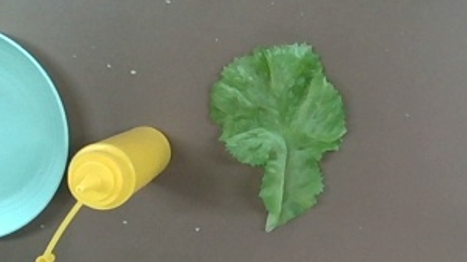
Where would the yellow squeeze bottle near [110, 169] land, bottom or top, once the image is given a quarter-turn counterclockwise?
Bottom

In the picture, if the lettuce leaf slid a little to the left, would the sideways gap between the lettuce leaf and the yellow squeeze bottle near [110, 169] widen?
No

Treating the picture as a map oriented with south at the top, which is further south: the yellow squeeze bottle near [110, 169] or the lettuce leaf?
The lettuce leaf

